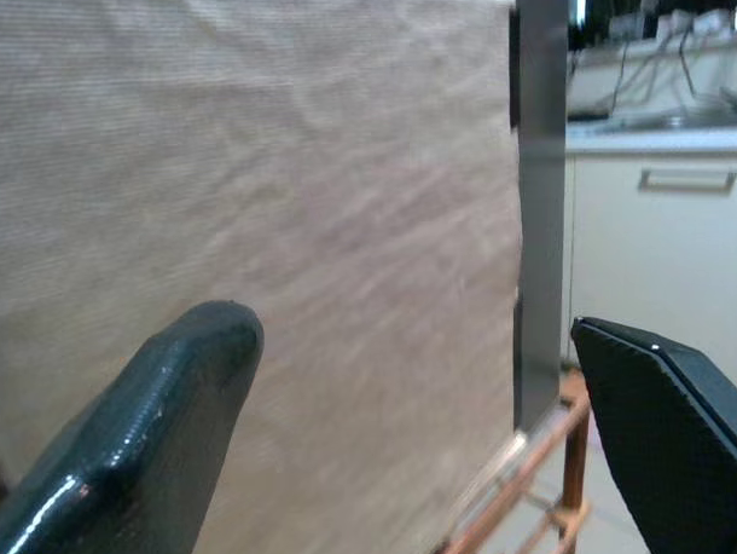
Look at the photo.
### What's the z-distance of pixel (511,82) from the camera (cm)? Roughly is fine. Use a full sentence.
Seen from the camera, pixel (511,82) lies at a depth of 32 centimeters.

### Camera-to-pixel (683,191) range (cm)? Roughly is fine. Use a full sentence.
Pixel (683,191) is at a depth of 107 centimeters.

### what depth is pixel (469,154) at
In cm, please. Roughly is fine. Use a full sentence.
From the viewpoint of this photo, pixel (469,154) is 30 centimeters away.

### Which of the two, pixel (421,30) or pixel (450,540), is further from the camera? Use a full sentence.
Of pixel (421,30) and pixel (450,540), the more remote from the camera is pixel (450,540).

### How far is pixel (30,276) from where the picture was taken (cm)? Roughly is fine. Use a full sentence.
The range from the camera to pixel (30,276) is 16 centimeters.

### Distance, pixel (30,276) to pixel (511,82) (cm)? Roughly is fine. Use a full sentence.
The distance separating pixel (30,276) and pixel (511,82) is roughly 29 centimeters.

### How far do you reckon pixel (421,30) is from pixel (366,408) (cm)? Roughly is fine. Use a full sentence.
The distance of pixel (421,30) from pixel (366,408) is about 20 centimeters.

### What distance is there between pixel (450,540) and pixel (683,191) (cm)? Roughly is fine. Use a full sentence.
The 3D distance between pixel (450,540) and pixel (683,191) comes to 103 centimeters.

